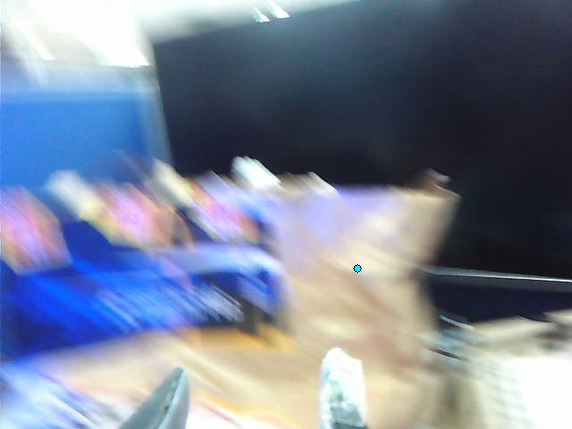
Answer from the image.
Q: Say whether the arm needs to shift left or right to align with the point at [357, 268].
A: right
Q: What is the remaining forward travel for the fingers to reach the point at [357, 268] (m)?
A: 0.239
